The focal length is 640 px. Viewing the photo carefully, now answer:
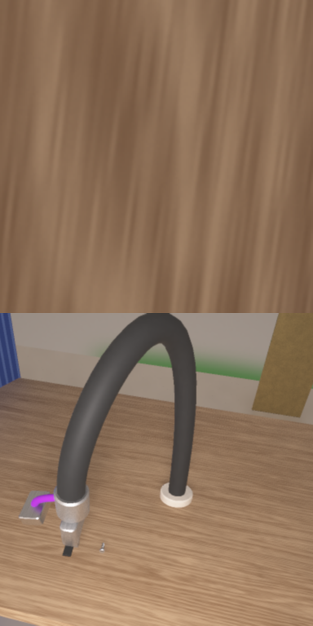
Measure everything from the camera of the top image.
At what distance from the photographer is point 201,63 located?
0.374 ft

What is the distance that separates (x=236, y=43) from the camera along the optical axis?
0.11 meters

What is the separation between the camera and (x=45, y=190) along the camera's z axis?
0.11 meters

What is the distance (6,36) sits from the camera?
109mm

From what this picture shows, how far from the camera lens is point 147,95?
0.11 meters

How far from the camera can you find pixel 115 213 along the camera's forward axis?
0.11 metres

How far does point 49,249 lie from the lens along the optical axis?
11.4cm
